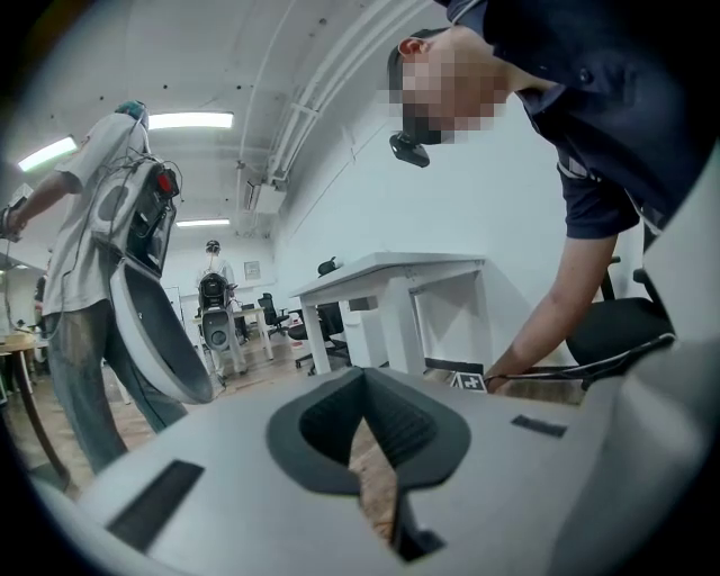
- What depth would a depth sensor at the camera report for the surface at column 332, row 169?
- Roughly 1.91 m.
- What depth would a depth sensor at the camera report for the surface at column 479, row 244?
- Roughly 0.87 m.
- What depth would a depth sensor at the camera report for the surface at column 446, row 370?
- Roughly 1.12 m.
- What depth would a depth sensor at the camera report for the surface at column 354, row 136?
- Roughly 1.55 m.
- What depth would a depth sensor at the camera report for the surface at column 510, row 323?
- Roughly 0.77 m.
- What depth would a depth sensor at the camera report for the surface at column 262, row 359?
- Roughly 2.20 m.
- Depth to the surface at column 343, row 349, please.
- Roughly 1.90 m.
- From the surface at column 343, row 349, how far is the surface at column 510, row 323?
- Roughly 1.63 m.
